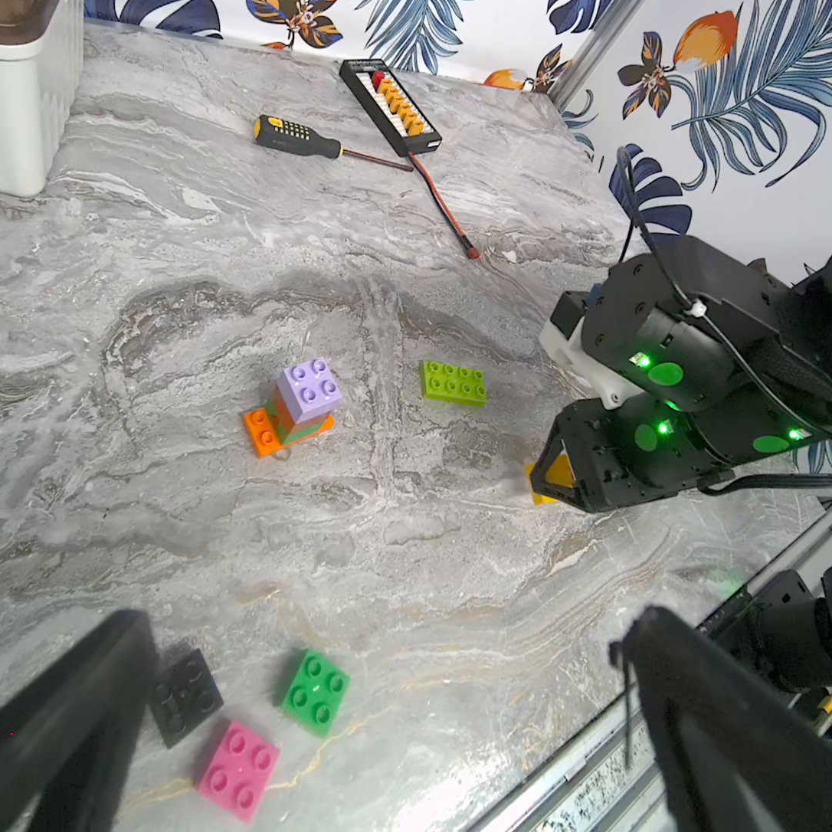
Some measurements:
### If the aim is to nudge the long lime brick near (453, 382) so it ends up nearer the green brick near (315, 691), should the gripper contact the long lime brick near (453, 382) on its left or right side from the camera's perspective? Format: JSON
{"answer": "right"}

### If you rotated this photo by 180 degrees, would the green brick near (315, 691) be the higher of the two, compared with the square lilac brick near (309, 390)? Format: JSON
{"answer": "yes"}

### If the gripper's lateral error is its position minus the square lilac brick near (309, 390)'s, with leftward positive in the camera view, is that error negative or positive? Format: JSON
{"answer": "negative"}

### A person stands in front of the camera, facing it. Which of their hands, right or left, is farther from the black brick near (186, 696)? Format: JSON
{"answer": "left"}

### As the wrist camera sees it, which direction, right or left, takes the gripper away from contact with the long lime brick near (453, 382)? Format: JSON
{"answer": "left"}

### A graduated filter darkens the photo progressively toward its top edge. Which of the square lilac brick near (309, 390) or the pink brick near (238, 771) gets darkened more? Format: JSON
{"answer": "the square lilac brick"}

